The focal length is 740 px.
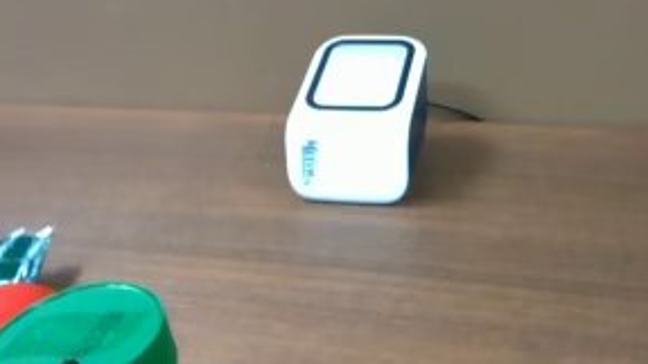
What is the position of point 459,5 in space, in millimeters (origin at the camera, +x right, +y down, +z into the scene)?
(113, -146, 592)

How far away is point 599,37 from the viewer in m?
0.564

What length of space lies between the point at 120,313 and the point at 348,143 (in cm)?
24.0

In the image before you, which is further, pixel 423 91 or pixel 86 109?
pixel 86 109

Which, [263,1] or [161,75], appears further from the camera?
[161,75]

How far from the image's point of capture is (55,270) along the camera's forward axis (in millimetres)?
506

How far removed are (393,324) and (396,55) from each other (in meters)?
0.232

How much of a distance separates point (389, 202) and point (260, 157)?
0.143 meters

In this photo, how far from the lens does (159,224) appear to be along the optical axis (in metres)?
0.541

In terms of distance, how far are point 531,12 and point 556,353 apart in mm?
311

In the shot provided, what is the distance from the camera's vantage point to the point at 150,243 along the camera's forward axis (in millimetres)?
520

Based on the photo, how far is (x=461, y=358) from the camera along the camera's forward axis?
0.374 metres

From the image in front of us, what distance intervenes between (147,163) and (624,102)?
399mm

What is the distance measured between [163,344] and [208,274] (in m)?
0.181

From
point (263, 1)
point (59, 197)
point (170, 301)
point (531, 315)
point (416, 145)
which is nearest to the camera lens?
point (531, 315)

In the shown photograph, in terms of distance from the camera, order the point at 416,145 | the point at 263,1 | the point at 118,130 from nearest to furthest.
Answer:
the point at 416,145
the point at 263,1
the point at 118,130

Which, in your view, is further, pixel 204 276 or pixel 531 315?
pixel 204 276

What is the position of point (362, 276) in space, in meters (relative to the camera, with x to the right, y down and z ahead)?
(0.025, 0.057, 0.450)

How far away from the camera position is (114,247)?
52.0 cm

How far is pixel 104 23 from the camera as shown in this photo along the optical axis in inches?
28.46

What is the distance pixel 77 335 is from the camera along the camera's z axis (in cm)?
29.5

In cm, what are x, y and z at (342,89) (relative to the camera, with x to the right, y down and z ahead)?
(1.5, -6.8, 54.0)

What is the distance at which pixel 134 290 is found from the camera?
315 millimetres
